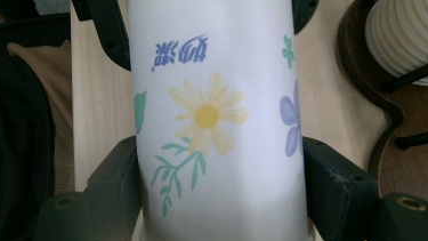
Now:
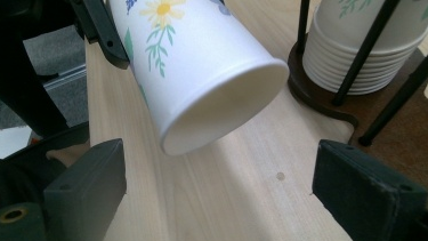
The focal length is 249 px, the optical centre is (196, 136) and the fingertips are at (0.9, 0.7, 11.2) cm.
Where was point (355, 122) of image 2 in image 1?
[398, 117]
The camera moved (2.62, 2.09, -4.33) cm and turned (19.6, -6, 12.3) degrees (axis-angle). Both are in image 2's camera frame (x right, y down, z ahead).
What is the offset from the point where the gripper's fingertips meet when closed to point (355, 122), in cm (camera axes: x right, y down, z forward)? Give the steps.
Match in image 1: (398, 117)
Lens distortion: small
With the camera's turn undone = (398, 117) rotated by (-19.6, 6, -12.3) degrees = (445, 154)
Parallax in x = 445 − 355 = 90 px
Pixels from centre = 445 − 196 = 249 px
Depth = (focal length × move right − pixels from centre × move ahead) / parallax = (249 × 2.62 − 249 × (-4.33)) / 90 = (652.38 − (-1078.17)) / 90 = 1730.55 / 90 = 19.2 cm
Right of the camera = (x − centre x) × depth / focal length = (355 − 196) × 19.2 / 249 = 12.3 cm
Down from the camera = (y − centre y) × depth / focal length = (122 − 136) × 19.2 / 249 = -1.1 cm
From the fingertips = (right, down, depth) − fingertips = (12.3, -1.1, 19.2) − (0.9, 0.7, 11.2) = (11.4, -1.8, 8.0) cm
Between the fingers? no
